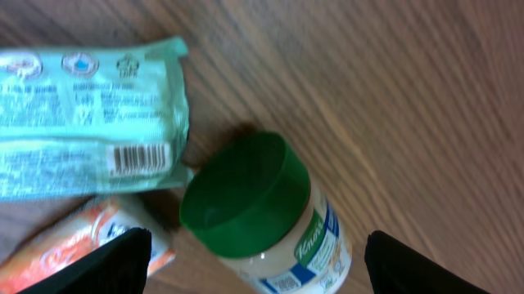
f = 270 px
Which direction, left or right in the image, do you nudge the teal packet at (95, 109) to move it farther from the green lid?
left
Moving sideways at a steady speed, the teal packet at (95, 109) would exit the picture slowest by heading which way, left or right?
right
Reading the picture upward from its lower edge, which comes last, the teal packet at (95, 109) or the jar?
the teal packet
